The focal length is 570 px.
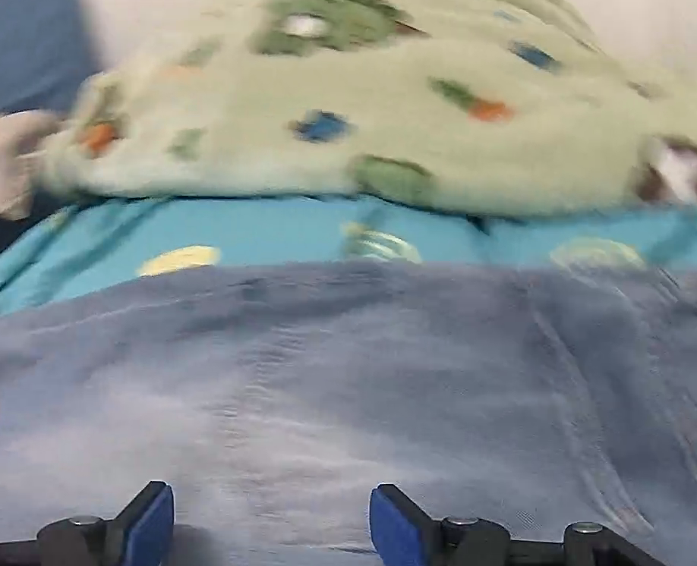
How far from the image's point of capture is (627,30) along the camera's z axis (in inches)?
38.91

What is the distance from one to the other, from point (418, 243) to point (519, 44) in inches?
13.74

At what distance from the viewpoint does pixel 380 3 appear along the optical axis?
63.7 centimetres

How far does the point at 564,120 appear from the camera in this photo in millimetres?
470

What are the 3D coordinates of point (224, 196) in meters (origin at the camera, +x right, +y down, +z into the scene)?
(-0.125, -0.090, 0.567)

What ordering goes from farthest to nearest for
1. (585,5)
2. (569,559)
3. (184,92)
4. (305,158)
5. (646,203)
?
(585,5), (184,92), (305,158), (646,203), (569,559)

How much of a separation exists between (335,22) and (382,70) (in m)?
0.113

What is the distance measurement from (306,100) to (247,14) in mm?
207

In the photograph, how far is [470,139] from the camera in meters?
0.487

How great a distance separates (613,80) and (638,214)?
25.2cm

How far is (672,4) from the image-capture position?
859mm

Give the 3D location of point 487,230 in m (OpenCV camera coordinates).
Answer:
(0.115, -0.045, 0.462)

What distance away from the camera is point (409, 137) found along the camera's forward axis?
19.78 inches

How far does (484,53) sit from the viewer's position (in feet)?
1.896

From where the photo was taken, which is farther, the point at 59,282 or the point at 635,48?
the point at 635,48

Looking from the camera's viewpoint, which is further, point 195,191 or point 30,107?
point 30,107

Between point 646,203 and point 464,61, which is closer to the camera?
point 646,203

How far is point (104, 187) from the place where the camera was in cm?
62.2

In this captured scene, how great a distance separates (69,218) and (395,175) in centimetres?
40.7

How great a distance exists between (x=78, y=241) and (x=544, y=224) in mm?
456

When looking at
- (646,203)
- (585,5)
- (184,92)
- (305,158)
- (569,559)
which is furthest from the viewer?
(585,5)

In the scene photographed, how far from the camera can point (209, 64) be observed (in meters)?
0.624

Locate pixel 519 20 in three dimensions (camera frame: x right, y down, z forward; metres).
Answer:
(0.239, -0.361, 0.691)
